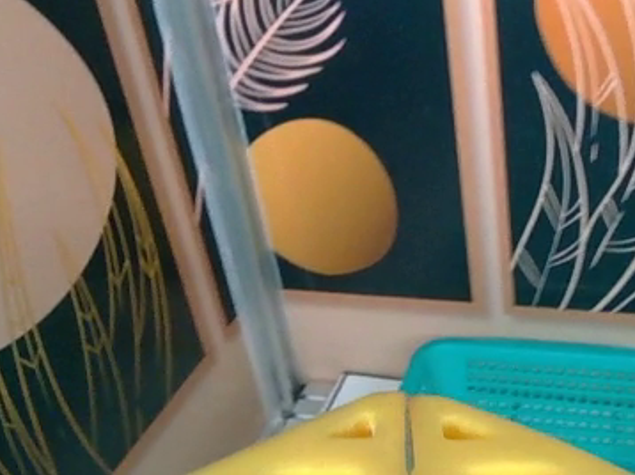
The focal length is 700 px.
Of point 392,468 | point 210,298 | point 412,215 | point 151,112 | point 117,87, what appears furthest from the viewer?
point 210,298

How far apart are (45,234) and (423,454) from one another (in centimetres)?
50.8

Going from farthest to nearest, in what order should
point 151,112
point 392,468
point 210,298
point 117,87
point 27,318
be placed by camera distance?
point 210,298, point 151,112, point 117,87, point 27,318, point 392,468

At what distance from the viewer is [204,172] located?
70.4 centimetres

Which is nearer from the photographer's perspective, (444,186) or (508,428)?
(508,428)

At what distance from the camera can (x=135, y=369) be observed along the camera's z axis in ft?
2.10

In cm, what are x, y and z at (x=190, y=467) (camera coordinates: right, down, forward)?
(-12.1, 22.2, 72.1)

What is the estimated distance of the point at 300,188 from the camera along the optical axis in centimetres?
72.1

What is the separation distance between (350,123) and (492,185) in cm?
14.5

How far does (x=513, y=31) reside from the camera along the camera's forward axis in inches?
21.79

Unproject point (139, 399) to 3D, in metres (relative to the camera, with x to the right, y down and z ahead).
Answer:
(-0.154, 0.140, 0.647)

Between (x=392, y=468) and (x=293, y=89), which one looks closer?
(x=392, y=468)

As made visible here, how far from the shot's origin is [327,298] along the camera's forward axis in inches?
30.94

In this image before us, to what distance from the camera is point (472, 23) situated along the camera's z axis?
1.847ft

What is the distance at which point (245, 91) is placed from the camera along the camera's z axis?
683mm

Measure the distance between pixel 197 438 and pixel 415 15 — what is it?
18.18 inches

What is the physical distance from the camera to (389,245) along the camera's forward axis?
716 millimetres

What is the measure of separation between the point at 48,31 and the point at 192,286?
0.919 feet

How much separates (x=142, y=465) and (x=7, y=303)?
0.718 feet

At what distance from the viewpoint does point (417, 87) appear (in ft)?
2.01

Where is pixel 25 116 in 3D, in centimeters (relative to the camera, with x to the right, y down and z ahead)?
(-20.5, -8.7, 51.3)

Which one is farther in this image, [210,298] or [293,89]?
[210,298]

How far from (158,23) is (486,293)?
405mm
